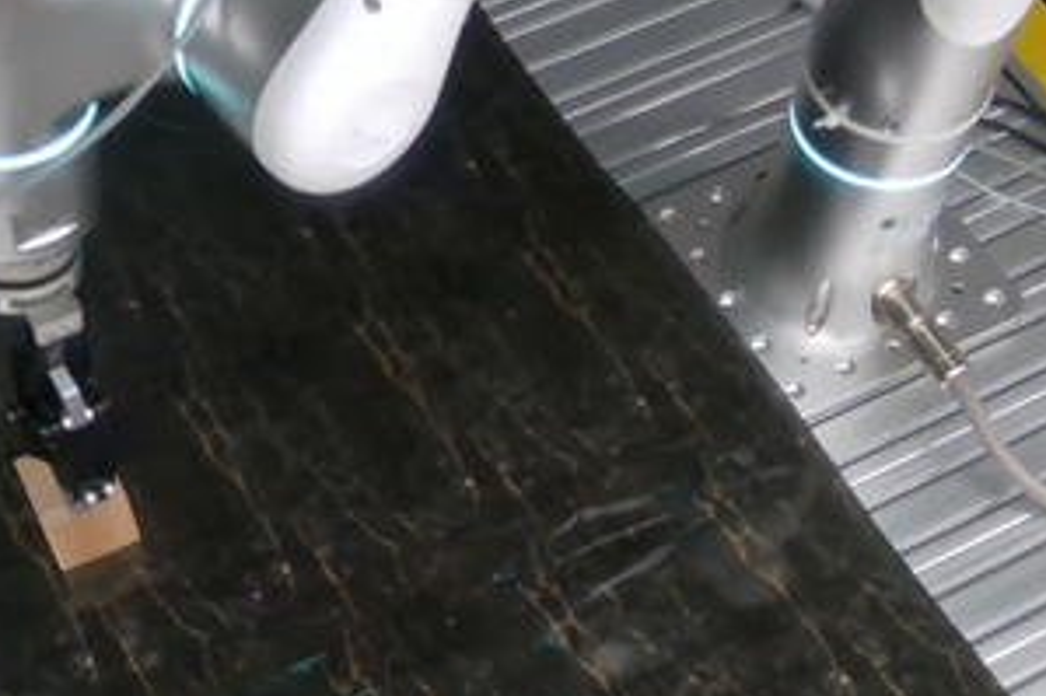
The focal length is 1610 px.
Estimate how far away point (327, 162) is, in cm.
71.9
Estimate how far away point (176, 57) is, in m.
0.731
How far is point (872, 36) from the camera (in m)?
0.985
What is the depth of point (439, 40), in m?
0.708
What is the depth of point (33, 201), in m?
0.777
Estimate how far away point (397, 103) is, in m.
0.718
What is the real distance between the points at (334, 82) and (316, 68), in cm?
0.9
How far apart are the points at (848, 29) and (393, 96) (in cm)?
41.3
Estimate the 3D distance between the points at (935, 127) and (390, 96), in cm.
46.7
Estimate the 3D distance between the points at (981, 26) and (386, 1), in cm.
44.7
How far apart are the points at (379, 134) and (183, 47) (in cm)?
9.5
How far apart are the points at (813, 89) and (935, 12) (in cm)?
12.5
